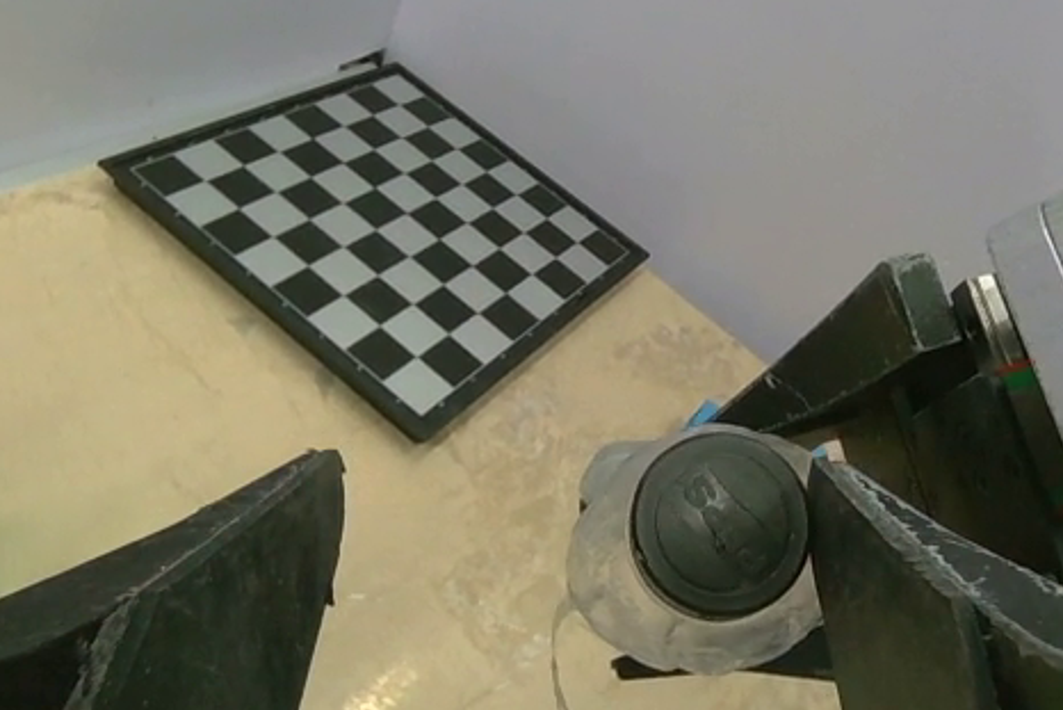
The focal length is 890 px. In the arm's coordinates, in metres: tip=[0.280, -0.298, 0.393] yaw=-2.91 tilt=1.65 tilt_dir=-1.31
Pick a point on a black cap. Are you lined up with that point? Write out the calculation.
Black cap: pixel (721, 517)
Where the gripper would land if it went straight down: below the image
Offset right in the image ≈ 0.023 m
Offset up in the image ≈ -0.008 m, after correcting for the viewing angle (in raw pixels, the point is above the landing spot)
Image right, in the arm's axes = (cos(yaw), sin(yaw)) = (cos(-2.91), sin(-2.91)) = (-0.973, -0.230)
Image up, in the arm's axes = (-sin(yaw), cos(yaw)) = (0.230, -0.973)
Move = offset right × image right + offset up × image up = 0.023 × (-0.973, -0.230) + (-0.008) × (0.230, -0.973) = (-0.024, 0.002) m
Target = tip + move = (0.280, -0.298) + (-0.024, 0.002) = (0.256, -0.296) m
Length of the move = √((-0.024)² + 0.002²) = 0.024 m
Lined up (within 0.02 m)? 0.024 ≥ 0.02, so no
